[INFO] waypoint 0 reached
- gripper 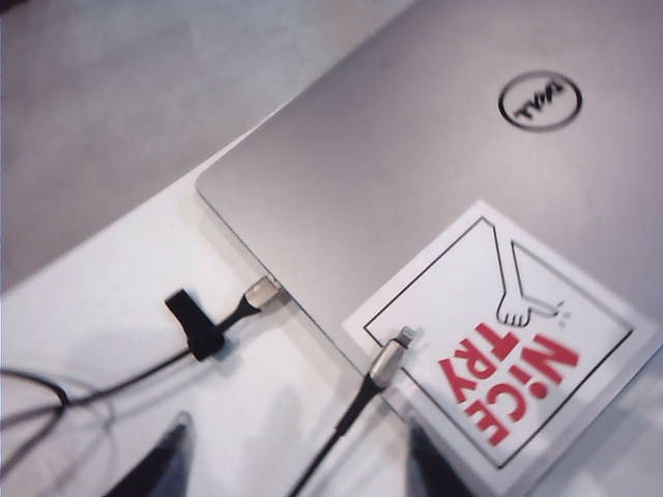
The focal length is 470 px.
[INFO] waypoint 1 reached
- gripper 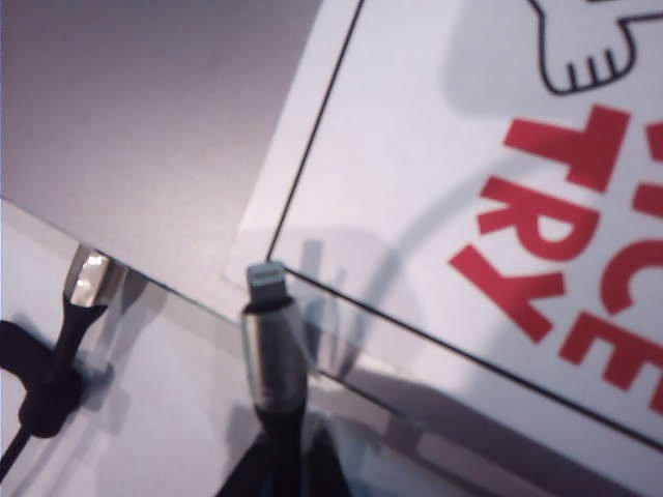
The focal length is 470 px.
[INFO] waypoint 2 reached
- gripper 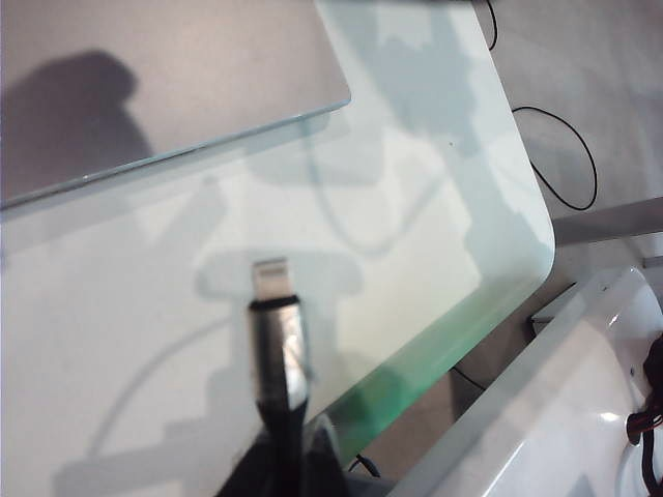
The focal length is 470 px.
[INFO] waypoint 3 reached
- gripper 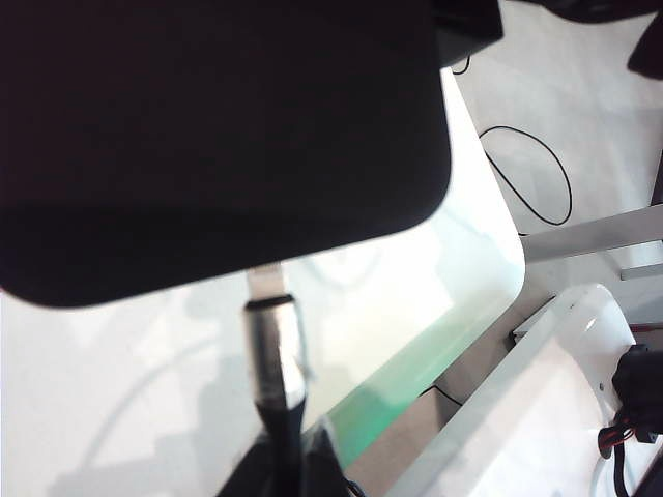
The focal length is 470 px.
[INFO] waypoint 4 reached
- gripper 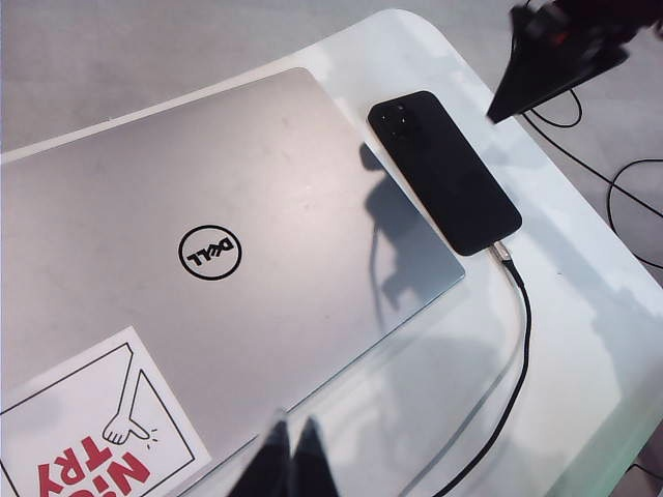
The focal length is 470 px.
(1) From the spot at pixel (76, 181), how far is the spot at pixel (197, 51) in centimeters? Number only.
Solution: 111.5
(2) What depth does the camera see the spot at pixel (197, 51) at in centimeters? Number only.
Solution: 127.9
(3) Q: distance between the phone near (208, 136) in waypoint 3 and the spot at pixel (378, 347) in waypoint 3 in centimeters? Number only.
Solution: 26.6
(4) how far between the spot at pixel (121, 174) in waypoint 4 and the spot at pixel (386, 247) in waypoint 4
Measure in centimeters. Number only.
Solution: 19.3
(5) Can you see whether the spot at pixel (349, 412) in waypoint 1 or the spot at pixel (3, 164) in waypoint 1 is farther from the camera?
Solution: spot at pixel (3, 164) in waypoint 1
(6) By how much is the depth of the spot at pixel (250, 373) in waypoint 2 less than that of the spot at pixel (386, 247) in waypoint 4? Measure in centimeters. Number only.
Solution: 11.6
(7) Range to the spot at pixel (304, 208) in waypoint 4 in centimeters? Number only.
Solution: 35.0
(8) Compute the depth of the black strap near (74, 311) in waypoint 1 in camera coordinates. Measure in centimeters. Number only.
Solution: 12.3
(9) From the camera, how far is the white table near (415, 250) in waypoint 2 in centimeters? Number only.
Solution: 32.8
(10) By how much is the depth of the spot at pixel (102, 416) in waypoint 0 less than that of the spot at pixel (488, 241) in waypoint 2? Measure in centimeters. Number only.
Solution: 13.3
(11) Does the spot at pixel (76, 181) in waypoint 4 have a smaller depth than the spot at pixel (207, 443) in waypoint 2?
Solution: no
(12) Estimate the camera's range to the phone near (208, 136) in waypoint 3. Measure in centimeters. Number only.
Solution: 6.6
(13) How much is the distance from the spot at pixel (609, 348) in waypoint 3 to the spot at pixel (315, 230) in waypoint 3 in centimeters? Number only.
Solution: 35.5
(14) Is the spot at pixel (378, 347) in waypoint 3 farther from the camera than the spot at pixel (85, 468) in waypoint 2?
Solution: yes
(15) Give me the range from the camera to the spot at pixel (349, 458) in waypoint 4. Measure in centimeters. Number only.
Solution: 30.3
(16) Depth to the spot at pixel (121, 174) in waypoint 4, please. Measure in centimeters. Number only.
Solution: 31.6
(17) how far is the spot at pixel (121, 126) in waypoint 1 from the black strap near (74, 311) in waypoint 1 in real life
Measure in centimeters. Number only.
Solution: 5.0
